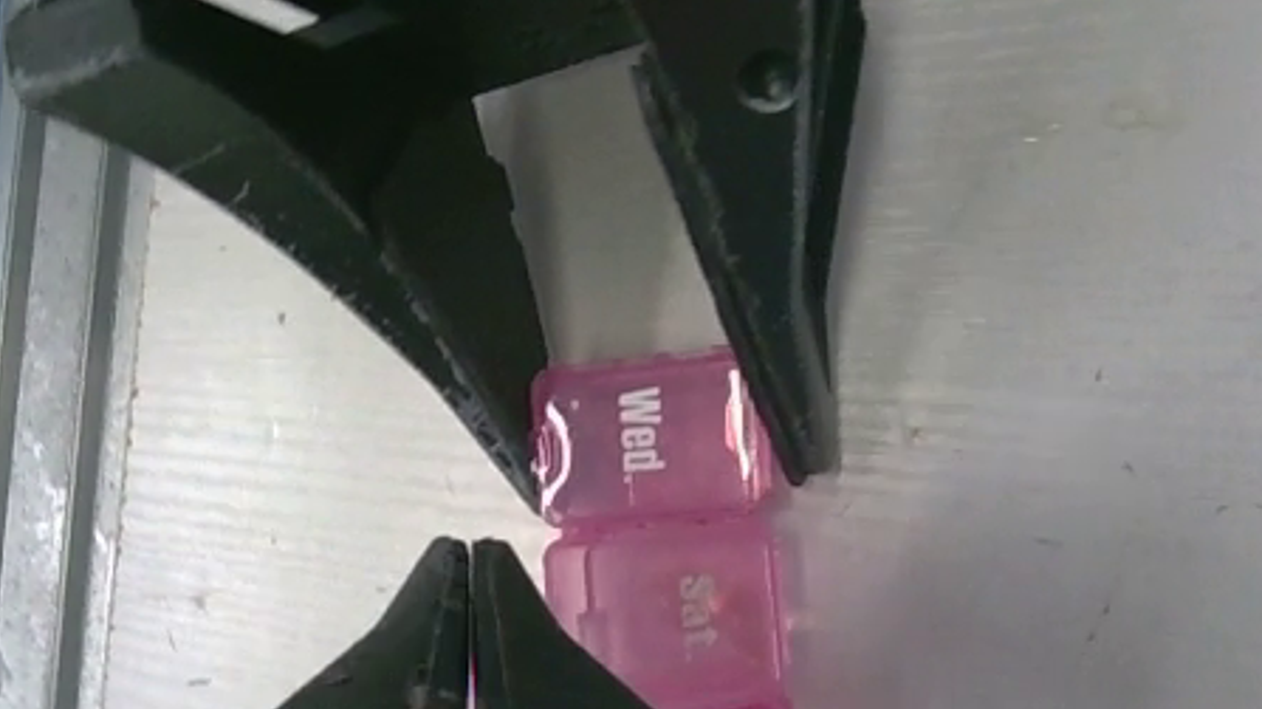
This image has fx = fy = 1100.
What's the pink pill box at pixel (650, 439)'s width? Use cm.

2.6cm

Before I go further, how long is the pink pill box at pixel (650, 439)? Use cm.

3.8cm

